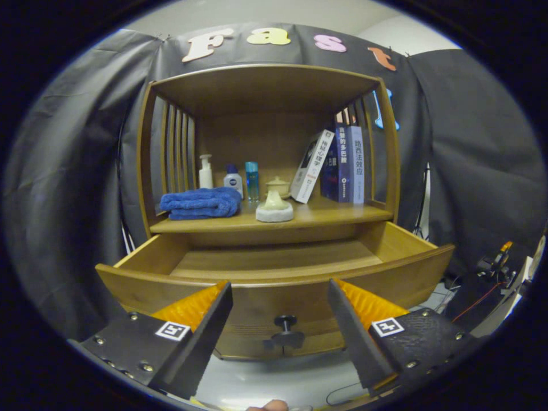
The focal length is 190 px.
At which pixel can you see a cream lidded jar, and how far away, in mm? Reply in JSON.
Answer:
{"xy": [278, 186], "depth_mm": 570}

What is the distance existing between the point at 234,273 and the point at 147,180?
0.292m

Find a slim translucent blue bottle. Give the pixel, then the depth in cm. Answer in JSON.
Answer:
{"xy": [251, 180], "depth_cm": 58.4}

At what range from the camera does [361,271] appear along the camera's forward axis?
17.6cm

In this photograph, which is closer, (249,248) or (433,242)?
(249,248)

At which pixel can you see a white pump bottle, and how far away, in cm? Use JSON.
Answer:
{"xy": [205, 172], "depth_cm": 57.6}

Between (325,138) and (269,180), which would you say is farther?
(269,180)

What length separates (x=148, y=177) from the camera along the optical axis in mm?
325

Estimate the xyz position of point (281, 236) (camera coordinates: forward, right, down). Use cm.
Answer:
(49.9, 2.1, 9.5)

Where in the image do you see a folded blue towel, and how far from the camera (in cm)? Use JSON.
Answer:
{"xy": [201, 204], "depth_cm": 37.1}

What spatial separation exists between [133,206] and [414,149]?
1398mm

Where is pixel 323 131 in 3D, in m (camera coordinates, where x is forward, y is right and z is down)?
(0.488, 0.142, -0.249)

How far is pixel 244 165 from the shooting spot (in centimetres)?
65.7

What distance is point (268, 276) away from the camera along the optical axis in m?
0.347

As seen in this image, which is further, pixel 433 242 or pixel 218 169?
pixel 433 242

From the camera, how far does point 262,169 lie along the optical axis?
66.6 cm

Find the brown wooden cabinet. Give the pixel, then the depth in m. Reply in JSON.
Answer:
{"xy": [268, 148], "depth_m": 0.653}

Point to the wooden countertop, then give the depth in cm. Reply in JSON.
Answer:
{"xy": [333, 214], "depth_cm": 39.0}

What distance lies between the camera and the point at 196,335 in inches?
2.44

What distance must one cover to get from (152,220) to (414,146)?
3.810 ft

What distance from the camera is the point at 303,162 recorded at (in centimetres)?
60.1

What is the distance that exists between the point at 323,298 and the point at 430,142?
3.893 ft

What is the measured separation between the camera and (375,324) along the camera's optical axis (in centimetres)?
6.2
